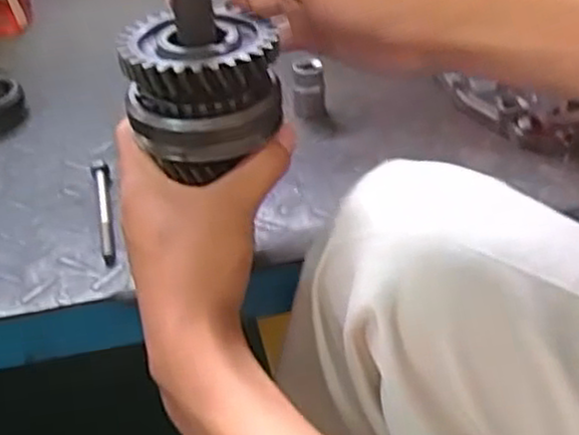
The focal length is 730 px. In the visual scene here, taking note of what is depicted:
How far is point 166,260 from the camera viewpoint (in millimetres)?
352

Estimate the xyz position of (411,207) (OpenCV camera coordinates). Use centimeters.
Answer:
(5.6, -0.5, 33.0)

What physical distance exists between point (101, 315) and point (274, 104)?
6.22 inches

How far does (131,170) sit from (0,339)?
124 mm

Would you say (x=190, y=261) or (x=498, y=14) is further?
(x=498, y=14)

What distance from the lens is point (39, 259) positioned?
0.443 meters

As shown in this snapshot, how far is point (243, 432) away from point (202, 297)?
7.3 centimetres

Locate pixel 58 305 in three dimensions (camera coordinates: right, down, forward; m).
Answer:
(-0.129, 0.049, 0.407)

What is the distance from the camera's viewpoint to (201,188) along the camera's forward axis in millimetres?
366

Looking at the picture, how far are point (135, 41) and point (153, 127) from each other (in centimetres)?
4.3

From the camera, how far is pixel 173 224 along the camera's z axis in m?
0.357

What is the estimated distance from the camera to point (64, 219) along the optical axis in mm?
474

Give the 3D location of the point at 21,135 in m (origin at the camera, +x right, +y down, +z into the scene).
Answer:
(-0.208, -0.064, 0.563)

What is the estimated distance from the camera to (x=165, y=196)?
0.368 m

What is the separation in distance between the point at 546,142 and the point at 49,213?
342 millimetres

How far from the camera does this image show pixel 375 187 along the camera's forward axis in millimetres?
340

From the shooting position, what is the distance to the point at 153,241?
361 millimetres

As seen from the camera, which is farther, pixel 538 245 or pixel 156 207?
pixel 156 207

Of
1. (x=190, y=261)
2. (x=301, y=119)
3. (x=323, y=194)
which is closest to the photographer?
(x=190, y=261)

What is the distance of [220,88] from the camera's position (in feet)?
1.119

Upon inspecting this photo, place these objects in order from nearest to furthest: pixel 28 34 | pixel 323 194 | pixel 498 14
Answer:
pixel 498 14
pixel 323 194
pixel 28 34

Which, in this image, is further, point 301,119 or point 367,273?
point 301,119
